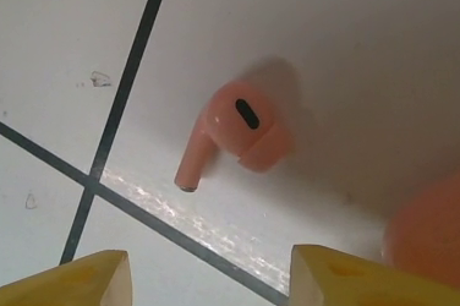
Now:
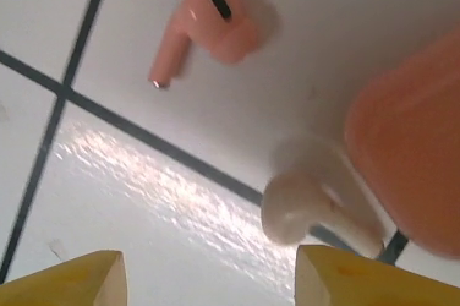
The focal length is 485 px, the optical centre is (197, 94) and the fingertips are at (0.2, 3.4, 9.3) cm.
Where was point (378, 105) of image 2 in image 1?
[421, 228]
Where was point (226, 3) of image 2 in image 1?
[254, 111]
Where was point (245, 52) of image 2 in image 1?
[275, 157]
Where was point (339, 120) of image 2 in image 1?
[377, 231]
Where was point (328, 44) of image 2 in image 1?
[365, 151]
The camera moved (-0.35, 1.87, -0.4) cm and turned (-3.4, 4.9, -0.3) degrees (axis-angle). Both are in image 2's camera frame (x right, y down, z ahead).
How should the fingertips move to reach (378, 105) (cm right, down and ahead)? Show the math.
Same point in image 1: (421, 228)
Lens distortion: small
Corrected for the turn = (421, 228) rotated by (3.4, -4.9, 0.3) degrees = (369, 194)
Parallax in y = 194 - 105 = 89 px
Pixels from centre = 194 - 94 = 100 px
Depth = (focal length * move down - pixels from centre * move ahead) / parallax = (485 * 1.87 - 100 * (-0.4)) / 89 = (906.95 - (-40)) / 89 = 946.95 / 89 = 10.6 cm
Right of the camera = (x - centre x) * depth / focal length = (378 - 197) * 10.6 / 485 = 4.0 cm
Down from the camera = (y - centre y) * depth / focal length = (105 - 94) * 10.6 / 485 = 0.2 cm
Offset = (right, down, depth) - fingertips = (4.0, 0.2, 10.6) - (0.2, 3.4, 9.3) = (3.8, -3.2, 1.3) cm
Between the fingers? no
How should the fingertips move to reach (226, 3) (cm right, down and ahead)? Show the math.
Same point in image 1: (254, 111)
Lens distortion: small
Corrected for the turn = (254, 111) rotated by (3.4, -4.9, 0.3) degrees = (212, 82)
Parallax in y = 82 - 3 = 79 px
Pixels from centre = 82 - 94 = -12 px
Depth = (focal length * move down - pixels from centre * move ahead) / parallax = (485 * 1.87 - (-12) * (-0.4)) / 79 = (906.95 - 4.8) / 79 = 902.15 / 79 = 11.4 cm
Right of the camera = (x - centre x) * depth / focal length = (226 - 197) * 11.4 / 485 = 0.7 cm
Down from the camera = (y - centre y) * depth / focal length = (3 - 94) * 11.4 / 485 = -2.1 cm
Offset = (right, down, depth) - fingertips = (0.7, -2.1, 11.4) - (0.2, 3.4, 9.3) = (0.5, -5.5, 2.1) cm
Between the fingers? no
